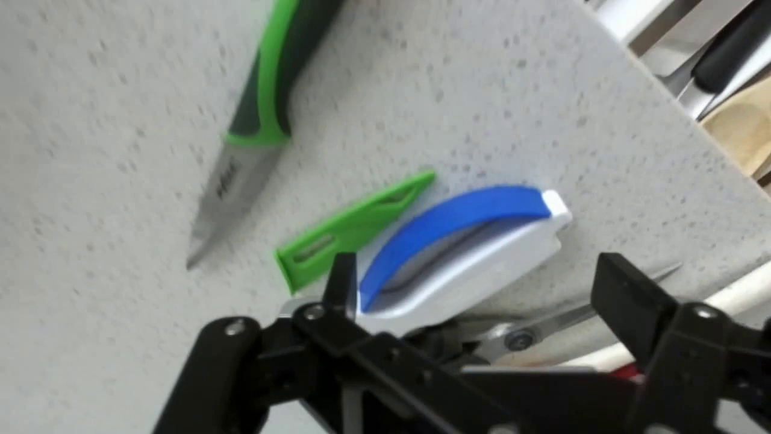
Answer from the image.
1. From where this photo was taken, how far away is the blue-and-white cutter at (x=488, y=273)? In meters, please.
It's about 0.227 m away.
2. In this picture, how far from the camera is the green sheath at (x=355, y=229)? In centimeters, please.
It's about 22.4 cm away.
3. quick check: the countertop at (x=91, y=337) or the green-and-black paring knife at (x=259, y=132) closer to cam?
The green-and-black paring knife, by the look of it.
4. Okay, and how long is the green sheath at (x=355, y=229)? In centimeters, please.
I'd say 9.6 cm.
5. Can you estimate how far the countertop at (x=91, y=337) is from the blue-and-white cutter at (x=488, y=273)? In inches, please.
Around 9.2 in.
